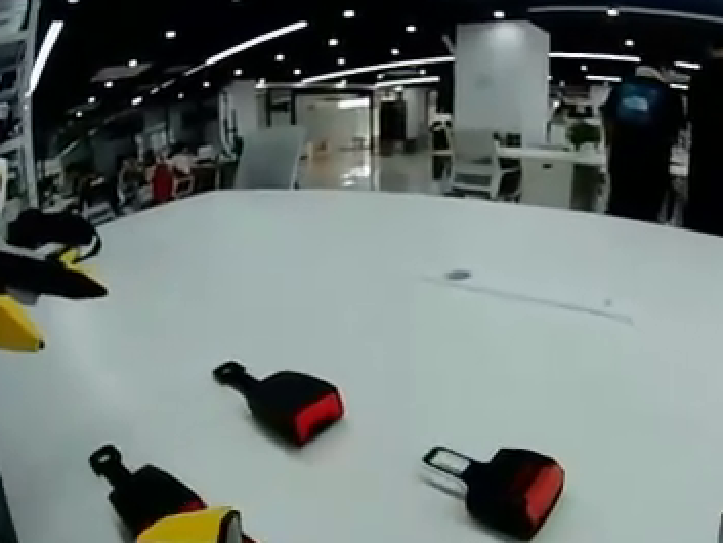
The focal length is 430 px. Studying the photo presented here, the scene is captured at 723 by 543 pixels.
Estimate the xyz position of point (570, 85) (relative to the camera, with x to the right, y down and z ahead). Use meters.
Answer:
(3.074, -3.069, 5.850)

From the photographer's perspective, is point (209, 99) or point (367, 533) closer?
point (367, 533)

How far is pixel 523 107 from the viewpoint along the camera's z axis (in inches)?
193.12

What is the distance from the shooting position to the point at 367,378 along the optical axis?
1.356ft

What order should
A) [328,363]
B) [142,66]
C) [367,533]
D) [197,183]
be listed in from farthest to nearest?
[142,66] > [197,183] > [328,363] > [367,533]

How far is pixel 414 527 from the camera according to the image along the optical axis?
0.235 metres

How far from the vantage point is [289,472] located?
0.298 metres

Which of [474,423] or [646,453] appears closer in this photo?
[646,453]

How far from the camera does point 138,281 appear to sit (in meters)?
0.852

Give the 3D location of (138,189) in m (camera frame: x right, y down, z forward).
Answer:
(-3.263, -1.242, 5.618)

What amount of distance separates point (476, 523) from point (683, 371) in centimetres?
28.8

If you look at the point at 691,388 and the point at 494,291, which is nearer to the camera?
the point at 691,388

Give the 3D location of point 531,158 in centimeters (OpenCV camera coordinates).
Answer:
(135.6, -97.0, 332.7)

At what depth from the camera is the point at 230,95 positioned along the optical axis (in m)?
6.777

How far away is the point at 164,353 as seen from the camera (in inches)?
20.24

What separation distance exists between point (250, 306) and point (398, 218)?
60.7cm

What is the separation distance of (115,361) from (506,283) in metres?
0.571

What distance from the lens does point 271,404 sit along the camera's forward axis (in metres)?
0.340

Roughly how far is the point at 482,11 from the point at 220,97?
14.273 feet

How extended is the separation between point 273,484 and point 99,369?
1.163 ft

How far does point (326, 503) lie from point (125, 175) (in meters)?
6.693

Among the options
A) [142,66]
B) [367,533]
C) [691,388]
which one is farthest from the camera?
[142,66]

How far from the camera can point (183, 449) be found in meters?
0.332
